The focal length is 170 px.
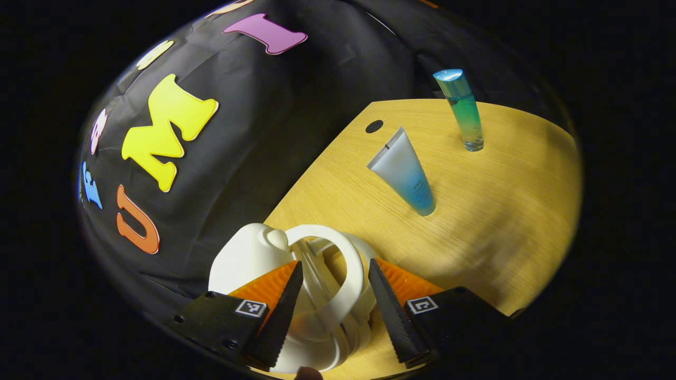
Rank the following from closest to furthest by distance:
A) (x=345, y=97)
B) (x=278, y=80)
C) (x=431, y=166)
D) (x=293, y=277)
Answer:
1. (x=293, y=277)
2. (x=431, y=166)
3. (x=278, y=80)
4. (x=345, y=97)

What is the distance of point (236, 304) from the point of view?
6.1 centimetres

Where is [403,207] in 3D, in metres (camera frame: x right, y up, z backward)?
(0.109, -0.026, -0.258)

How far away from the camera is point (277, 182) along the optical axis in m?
0.505

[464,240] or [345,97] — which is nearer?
[464,240]

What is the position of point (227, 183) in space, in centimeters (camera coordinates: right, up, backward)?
(-31.7, 3.2, -42.3)

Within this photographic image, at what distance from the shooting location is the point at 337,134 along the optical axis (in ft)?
1.721

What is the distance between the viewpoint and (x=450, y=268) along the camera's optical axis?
0.159 m

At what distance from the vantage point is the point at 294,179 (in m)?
0.530

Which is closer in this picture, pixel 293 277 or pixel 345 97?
pixel 293 277

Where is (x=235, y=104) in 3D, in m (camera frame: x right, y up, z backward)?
(-0.268, 0.271, -0.333)

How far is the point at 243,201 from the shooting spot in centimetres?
47.1

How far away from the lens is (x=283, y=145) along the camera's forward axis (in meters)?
0.459

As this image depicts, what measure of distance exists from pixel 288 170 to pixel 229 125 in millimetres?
241

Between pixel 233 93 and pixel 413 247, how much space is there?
55.9cm

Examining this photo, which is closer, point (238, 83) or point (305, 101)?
point (238, 83)

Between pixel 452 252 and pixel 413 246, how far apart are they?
2.38 inches

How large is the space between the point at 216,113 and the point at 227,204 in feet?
1.023

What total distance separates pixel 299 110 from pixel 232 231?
501 millimetres

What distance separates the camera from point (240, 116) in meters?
0.357

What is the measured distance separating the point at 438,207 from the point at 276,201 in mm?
470

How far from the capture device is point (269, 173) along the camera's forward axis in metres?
0.476

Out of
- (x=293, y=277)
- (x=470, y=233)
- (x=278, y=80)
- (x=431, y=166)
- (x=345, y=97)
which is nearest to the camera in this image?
(x=293, y=277)
